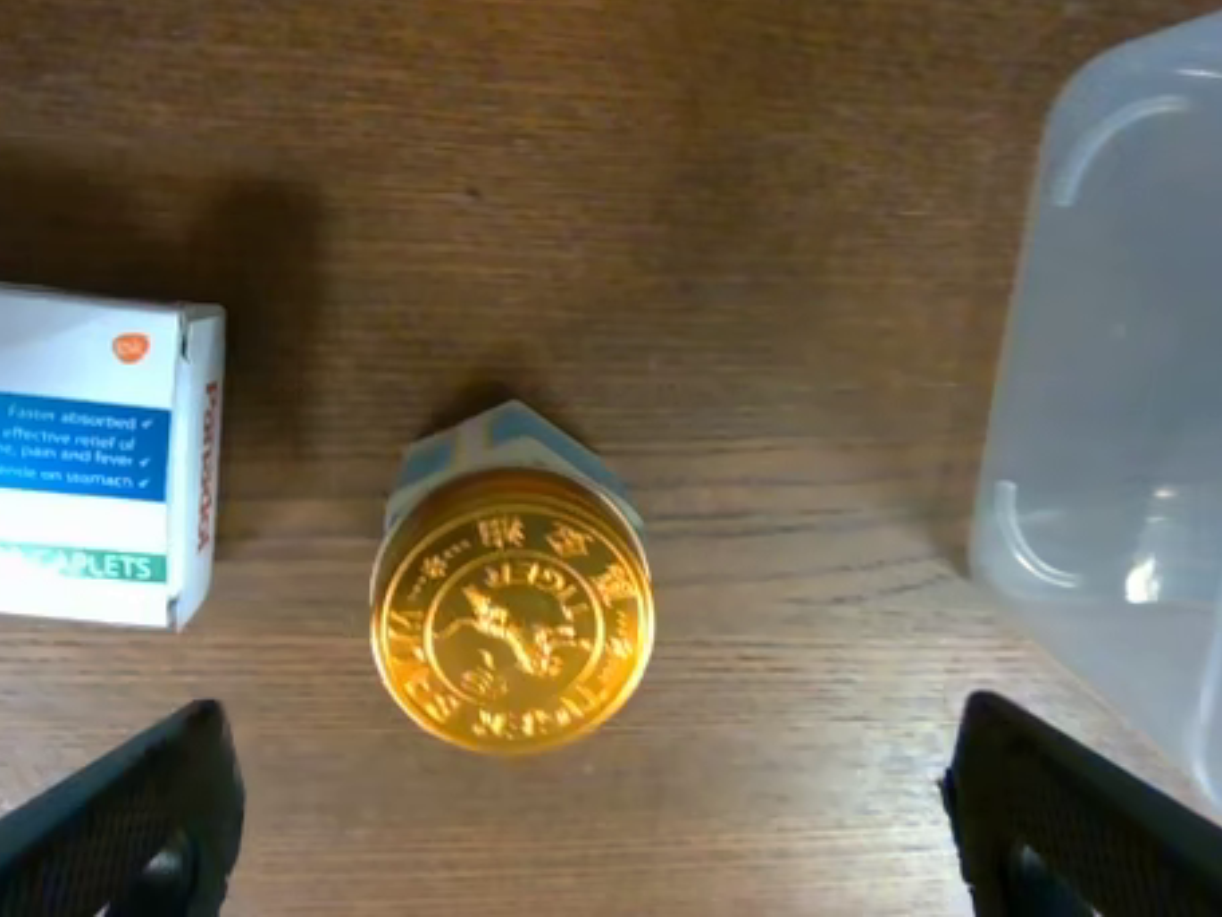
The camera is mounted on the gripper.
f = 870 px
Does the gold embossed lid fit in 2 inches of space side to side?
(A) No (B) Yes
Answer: (B) Yes
